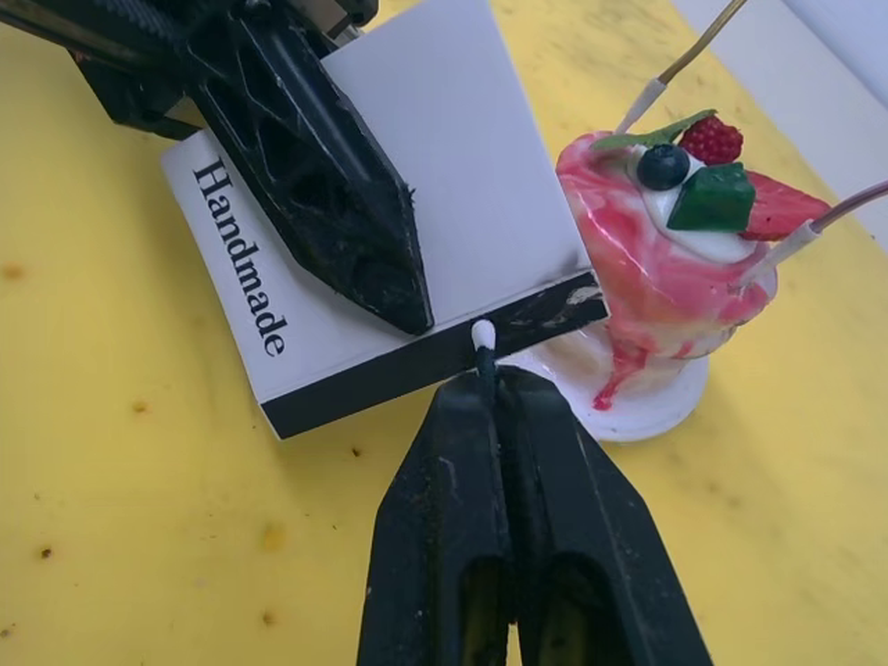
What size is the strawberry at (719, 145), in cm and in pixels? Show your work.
True size ~ 1.8 cm
Opposite edges: (688, 127), (738, 156)
Size in pixels = sqrt((738 - 688)**2 + (156 - 127)**2) = 58 px
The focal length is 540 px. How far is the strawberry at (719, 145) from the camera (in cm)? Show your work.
Depth = focal length * true size / size in pixels = 540 * 1.8 / 58 = 16.8 cm
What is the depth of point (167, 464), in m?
0.146
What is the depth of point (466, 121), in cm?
11.1
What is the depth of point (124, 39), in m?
0.104
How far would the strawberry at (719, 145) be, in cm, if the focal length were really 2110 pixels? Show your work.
Depth = focal length * true size / size in pixels = 2110 * 1.8 / 58 = 65.5 cm
